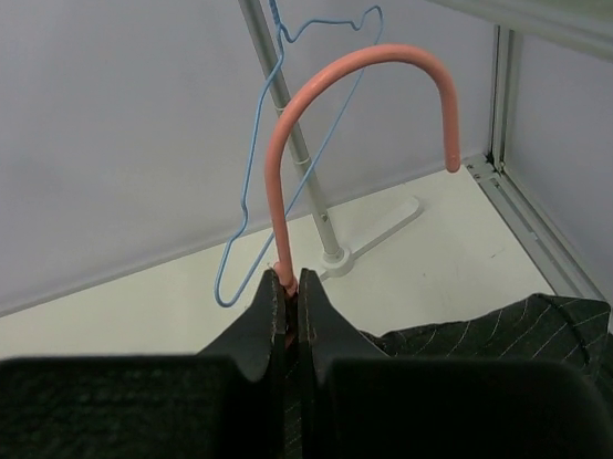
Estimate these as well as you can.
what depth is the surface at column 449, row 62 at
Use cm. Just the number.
70.4
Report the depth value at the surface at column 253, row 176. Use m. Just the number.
0.795
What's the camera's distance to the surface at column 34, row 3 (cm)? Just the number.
52.9
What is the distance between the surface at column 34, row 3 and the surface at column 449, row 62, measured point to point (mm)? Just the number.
602
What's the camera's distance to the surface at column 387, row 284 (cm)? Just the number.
71.3
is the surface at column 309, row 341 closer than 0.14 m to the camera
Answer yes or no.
yes
